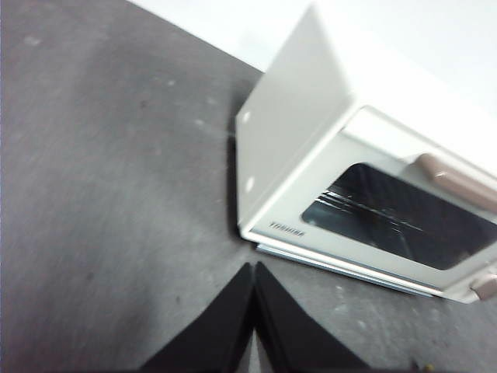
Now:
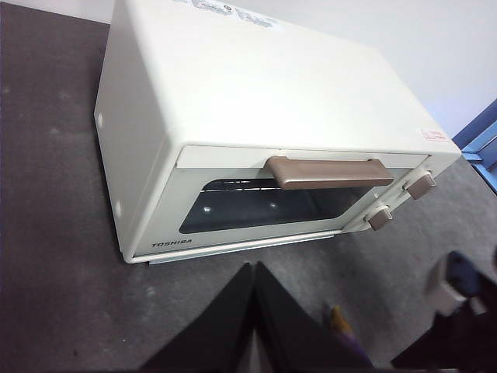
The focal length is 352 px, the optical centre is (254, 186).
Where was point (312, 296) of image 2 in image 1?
[401, 349]
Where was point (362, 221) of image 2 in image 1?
[467, 287]
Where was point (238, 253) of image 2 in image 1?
[333, 274]
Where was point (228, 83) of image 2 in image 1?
[393, 86]
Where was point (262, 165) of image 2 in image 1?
[412, 160]
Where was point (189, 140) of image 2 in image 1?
[367, 105]
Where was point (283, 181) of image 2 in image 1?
[435, 174]
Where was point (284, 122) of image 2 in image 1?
[440, 129]
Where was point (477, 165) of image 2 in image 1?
out of view
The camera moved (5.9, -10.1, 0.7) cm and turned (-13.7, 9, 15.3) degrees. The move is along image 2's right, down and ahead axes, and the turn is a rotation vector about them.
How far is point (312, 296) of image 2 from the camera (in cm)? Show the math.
Same point in image 1: (401, 349)
Lens distortion: small
Corrected for the turn = (401, 349) rotated by (13.7, -9, -15.3) degrees = (355, 219)
Shift in y = 219 - 296 = -77 px
Pixels from centre = 219 - 186 = 33 px
Depth = (focal length × move down - pixels from centre × move ahead) / shift = (352 × (-10.1) - 33 × 0.7) / (-77) = (-3555.2 - 23.1) / (-77) = -3578.3 / (-77) = 46.5 cm
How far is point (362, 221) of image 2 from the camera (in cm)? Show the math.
Same point in image 1: (467, 287)
Lens distortion: small
Corrected for the turn = (467, 287) rotated by (13.7, -9, -15.3) degrees = (401, 150)
Shift in y = 150 - 221 = -71 px
Pixels from centre = 150 - 186 = -36 px
Depth = (focal length × move down - pixels from centre × move ahead) / shift = (352 × (-10.1) - (-36) × 0.7) / (-71) = (-3555.2 - (-25.2)) / (-71) = -3530 / (-71) = 49.7 cm
